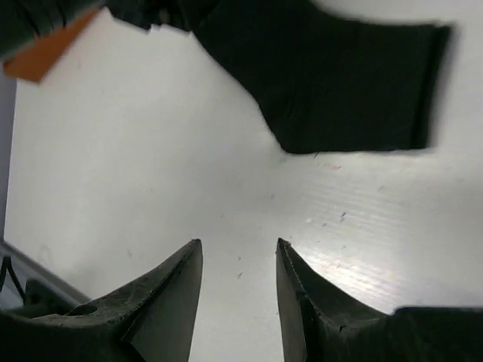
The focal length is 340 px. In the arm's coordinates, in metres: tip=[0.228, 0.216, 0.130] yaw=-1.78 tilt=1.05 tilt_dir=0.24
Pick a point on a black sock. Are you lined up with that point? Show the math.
Black sock: pixel (336, 83)
Going straight down, the gripper lands at: (348, 235)
Error right in the picture ~ -0.006 m
Error up in the picture ~ 0.111 m
Picture right, in the arm's axes = (cos(yaw), sin(yaw)) = (cos(-1.78), sin(-1.78)) = (-0.208, -0.978)
Picture up, in the arm's axes = (-sin(yaw), cos(yaw)) = (0.978, -0.208)
Move = error right * picture right + error up * picture up = -0.006 * (-0.208, -0.978) + 0.111 * (0.978, -0.208) = (0.110, -0.017) m
Target = tip + move = (0.228, 0.216) + (0.110, -0.017) = (0.338, 0.199) m
Length of the move = sqrt(0.110**2 + (-0.017)**2) = 0.111 m
Lined up (within 0.02 m)? 0.111 >= 0.02, so no
